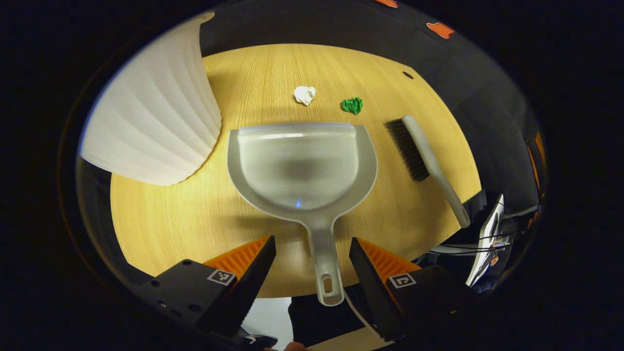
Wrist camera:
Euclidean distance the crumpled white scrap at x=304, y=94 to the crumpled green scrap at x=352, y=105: 91 mm
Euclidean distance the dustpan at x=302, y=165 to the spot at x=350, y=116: 149 mm
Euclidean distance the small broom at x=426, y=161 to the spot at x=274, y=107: 283 mm
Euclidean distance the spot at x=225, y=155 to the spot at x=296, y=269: 210 mm
